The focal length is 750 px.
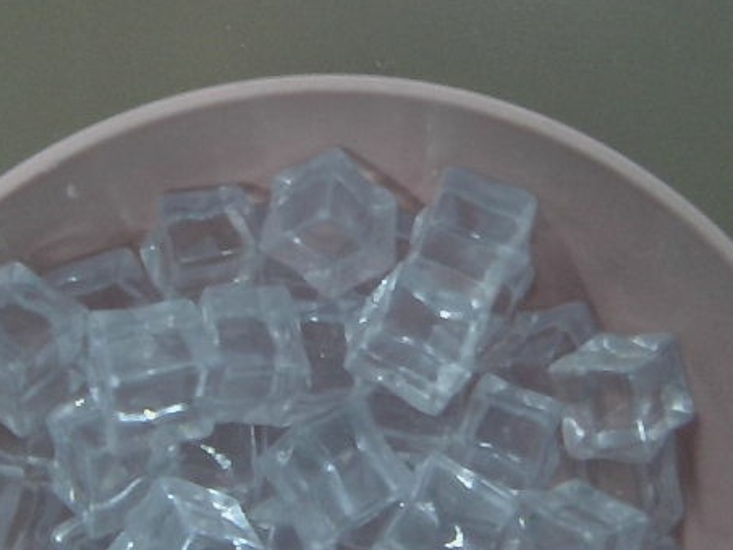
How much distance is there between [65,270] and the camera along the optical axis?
0.532ft

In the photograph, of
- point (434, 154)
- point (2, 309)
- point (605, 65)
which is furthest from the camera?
point (605, 65)

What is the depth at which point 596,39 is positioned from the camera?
0.849ft

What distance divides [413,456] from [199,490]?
0.159ft

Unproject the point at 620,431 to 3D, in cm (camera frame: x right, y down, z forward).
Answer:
(5.7, 3.5, 17.4)

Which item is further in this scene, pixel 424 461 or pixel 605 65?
pixel 605 65

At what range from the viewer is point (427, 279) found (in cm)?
17.1

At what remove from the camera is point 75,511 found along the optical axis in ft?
0.506

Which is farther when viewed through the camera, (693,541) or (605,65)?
(605,65)

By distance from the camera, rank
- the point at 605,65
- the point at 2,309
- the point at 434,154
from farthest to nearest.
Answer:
the point at 605,65 → the point at 434,154 → the point at 2,309

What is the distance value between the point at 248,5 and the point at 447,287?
5.20 inches

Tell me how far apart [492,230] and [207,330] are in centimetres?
6.7

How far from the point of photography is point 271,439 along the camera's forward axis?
6.68 inches

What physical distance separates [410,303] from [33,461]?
0.086 metres

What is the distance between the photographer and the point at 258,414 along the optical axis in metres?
0.166

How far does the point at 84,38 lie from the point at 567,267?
168 mm

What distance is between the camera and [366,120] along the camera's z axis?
16.4 cm

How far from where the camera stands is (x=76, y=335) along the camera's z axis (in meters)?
0.157

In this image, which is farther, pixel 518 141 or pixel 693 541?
pixel 693 541

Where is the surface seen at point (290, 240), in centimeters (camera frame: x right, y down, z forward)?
(-1.7, -0.8, 16.7)

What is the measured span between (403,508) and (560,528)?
0.034 m

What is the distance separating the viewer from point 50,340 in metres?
0.152

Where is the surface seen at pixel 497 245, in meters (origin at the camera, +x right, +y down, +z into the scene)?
(0.029, -0.007, 0.171)
